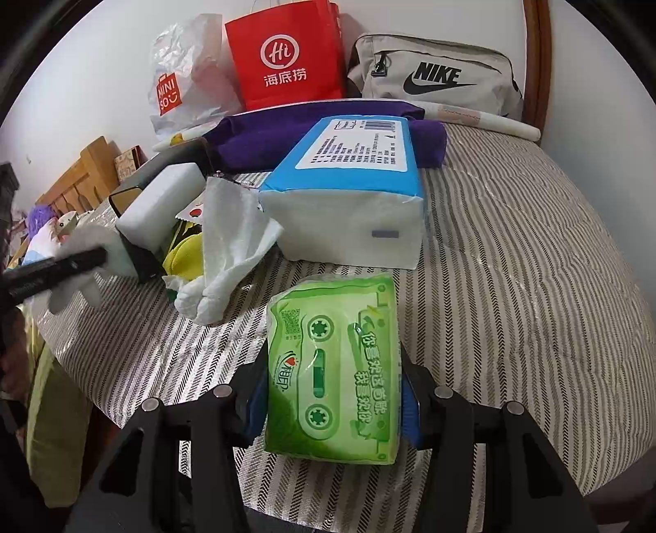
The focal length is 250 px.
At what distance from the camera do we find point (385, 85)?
370 mm

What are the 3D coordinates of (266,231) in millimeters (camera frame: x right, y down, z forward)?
(-36, -25, 130)

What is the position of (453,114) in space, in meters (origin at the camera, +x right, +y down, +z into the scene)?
(0.217, -0.297, 0.347)

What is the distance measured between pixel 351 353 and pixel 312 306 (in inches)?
0.93

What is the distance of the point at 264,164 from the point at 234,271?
0.638 ft

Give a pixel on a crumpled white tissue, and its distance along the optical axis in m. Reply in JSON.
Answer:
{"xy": [229, 246], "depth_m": 0.128}

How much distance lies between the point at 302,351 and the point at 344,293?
0.027m

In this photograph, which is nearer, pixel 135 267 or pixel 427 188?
pixel 135 267

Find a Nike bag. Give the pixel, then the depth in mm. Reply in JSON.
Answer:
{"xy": [435, 78], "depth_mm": 331}

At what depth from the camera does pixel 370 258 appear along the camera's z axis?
0.508ft

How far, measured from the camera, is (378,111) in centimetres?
35.2

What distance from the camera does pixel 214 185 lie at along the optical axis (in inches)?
4.43

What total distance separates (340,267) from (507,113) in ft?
1.857

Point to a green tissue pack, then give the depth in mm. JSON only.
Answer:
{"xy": [332, 369], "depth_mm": 85}

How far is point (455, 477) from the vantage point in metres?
0.041

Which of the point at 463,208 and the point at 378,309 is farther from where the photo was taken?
the point at 463,208

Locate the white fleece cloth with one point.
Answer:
[82, 242]

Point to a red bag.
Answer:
[287,53]

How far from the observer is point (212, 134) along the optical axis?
361mm

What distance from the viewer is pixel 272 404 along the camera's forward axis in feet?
0.273

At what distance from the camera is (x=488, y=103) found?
330 millimetres

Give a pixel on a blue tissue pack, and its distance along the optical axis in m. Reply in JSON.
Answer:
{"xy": [348, 184], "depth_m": 0.123}

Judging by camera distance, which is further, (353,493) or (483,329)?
(483,329)
